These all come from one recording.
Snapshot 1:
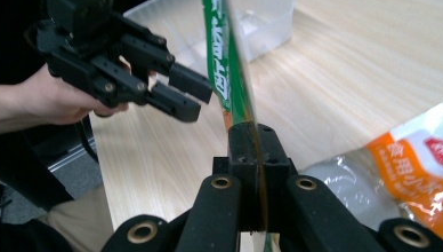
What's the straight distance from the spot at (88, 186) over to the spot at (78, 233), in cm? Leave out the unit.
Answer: 91
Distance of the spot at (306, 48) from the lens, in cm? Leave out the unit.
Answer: 36
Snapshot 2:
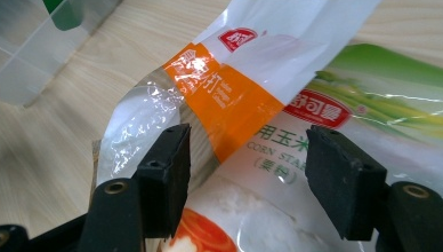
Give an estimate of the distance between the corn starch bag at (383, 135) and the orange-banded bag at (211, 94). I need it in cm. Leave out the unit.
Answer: 10
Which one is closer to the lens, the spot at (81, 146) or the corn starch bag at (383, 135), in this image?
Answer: corn starch bag at (383, 135)
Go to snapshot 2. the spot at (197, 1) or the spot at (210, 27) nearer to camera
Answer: spot at (210, 27)
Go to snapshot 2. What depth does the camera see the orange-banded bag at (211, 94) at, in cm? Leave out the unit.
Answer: 15
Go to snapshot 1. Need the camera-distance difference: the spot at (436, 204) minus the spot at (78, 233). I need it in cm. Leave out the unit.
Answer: -20
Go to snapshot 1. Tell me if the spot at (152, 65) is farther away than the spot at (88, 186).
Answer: No
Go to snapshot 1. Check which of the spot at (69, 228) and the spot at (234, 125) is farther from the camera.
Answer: spot at (69, 228)
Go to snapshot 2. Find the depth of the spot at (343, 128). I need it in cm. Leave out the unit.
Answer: 14
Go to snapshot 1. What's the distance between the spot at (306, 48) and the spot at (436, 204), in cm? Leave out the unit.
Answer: 26
